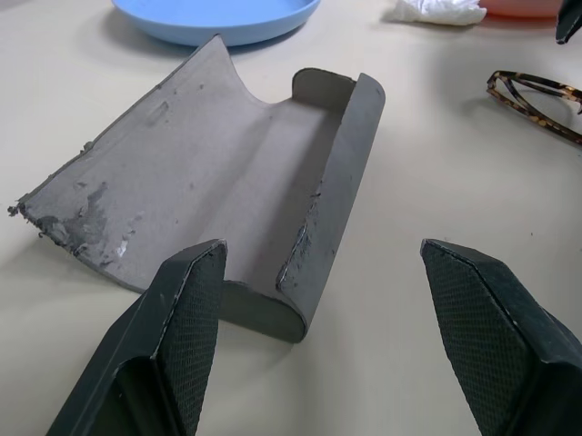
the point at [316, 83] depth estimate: 8 in
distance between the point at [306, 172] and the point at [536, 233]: 4 in
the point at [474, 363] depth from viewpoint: 3 in
